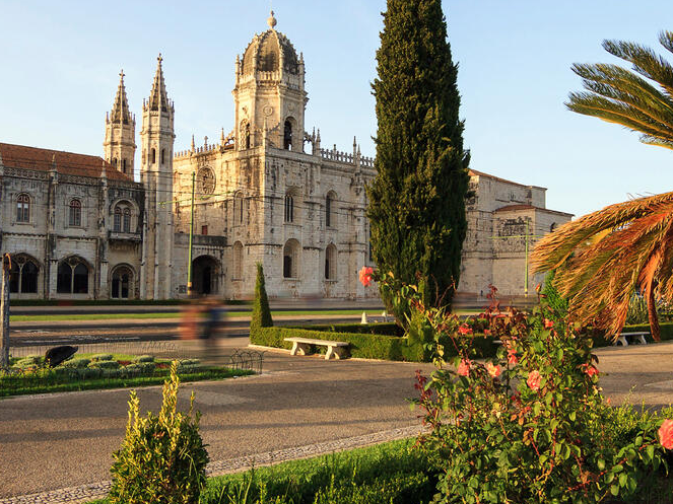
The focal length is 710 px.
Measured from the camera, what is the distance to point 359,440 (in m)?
9.10

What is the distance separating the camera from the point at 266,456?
8.23 m

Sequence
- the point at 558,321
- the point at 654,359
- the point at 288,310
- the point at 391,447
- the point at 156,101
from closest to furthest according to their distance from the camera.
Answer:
the point at 558,321 < the point at 391,447 < the point at 654,359 < the point at 288,310 < the point at 156,101

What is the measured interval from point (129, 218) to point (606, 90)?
145 ft

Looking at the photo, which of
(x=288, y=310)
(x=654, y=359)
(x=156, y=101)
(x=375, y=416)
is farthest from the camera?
(x=156, y=101)

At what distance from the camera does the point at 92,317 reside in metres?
31.5

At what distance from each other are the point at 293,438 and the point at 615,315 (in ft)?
16.8

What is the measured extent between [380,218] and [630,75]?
47.4 feet

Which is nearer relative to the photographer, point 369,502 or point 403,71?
point 369,502

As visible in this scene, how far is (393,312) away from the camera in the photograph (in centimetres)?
1968

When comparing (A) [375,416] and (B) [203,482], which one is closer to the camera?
(B) [203,482]

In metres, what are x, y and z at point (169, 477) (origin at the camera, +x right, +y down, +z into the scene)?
(-1.09, 1.47, 4.74)

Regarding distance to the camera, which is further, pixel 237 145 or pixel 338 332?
pixel 237 145

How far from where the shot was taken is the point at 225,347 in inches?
852

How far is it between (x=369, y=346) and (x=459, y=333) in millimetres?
14209

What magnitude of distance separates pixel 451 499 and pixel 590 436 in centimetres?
99

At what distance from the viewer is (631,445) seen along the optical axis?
156 inches

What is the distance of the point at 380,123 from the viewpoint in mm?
20179

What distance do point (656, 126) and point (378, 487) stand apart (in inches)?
152

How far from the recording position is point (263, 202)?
5284cm

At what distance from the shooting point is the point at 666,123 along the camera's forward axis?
591 centimetres

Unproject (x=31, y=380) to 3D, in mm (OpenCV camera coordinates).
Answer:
(-5604, 2377, 13467)

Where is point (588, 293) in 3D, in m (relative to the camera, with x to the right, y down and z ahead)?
(1.98, 0.33, 5.51)
